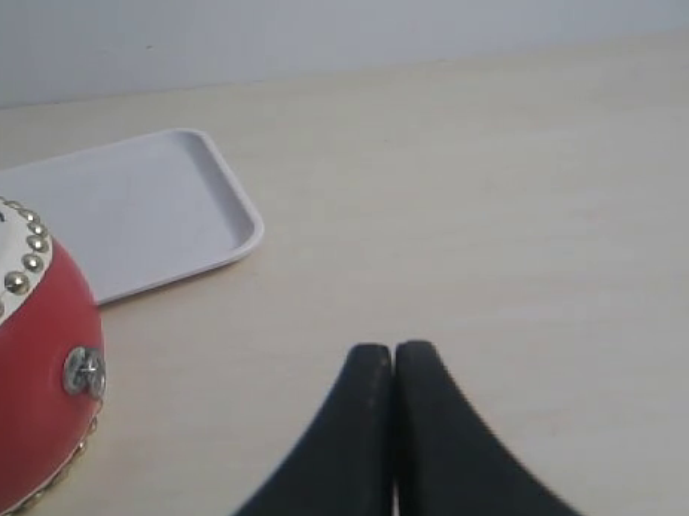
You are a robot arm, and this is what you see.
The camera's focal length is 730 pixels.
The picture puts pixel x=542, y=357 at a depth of 0.373 m.
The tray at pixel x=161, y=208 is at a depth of 0.508 m.
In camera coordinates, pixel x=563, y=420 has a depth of 0.341 m.
